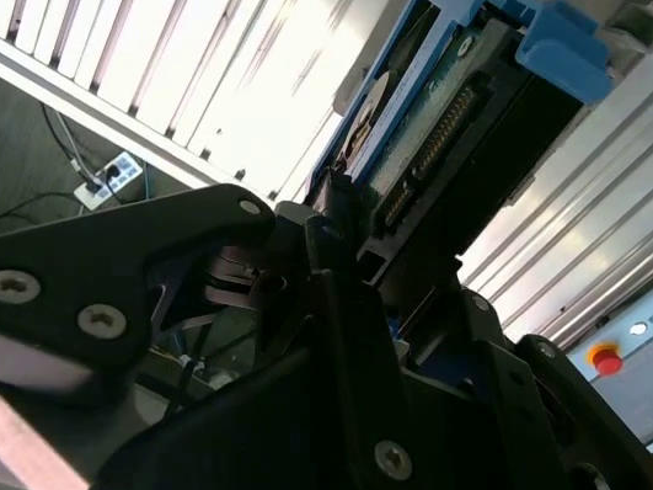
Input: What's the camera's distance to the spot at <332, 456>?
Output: 66 millimetres
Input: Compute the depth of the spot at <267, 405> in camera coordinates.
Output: 72 millimetres
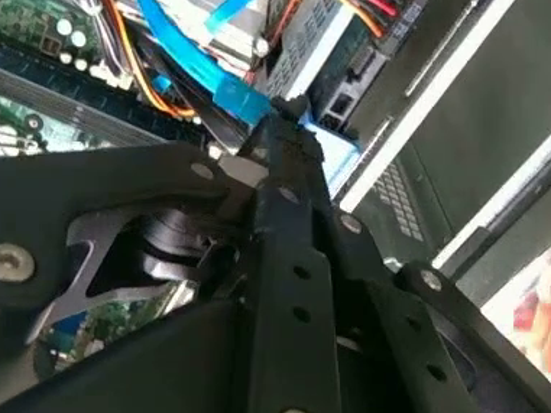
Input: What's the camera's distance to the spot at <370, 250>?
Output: 122 millimetres
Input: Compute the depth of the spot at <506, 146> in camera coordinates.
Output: 247 millimetres
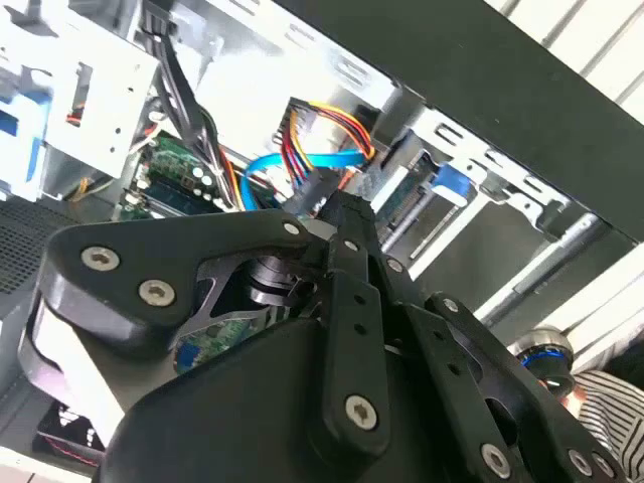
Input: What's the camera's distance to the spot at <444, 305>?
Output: 115 millimetres
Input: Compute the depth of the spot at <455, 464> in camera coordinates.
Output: 67 millimetres
